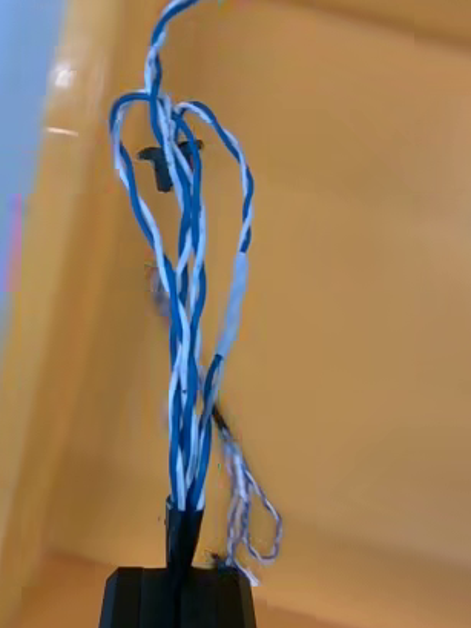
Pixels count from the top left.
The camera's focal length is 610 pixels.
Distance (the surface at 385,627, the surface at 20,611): 0.17m
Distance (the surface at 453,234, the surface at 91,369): 0.17m
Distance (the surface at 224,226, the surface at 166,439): 0.10m
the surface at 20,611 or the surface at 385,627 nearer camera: the surface at 20,611
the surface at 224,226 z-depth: 0.26m
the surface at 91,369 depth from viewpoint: 0.27m
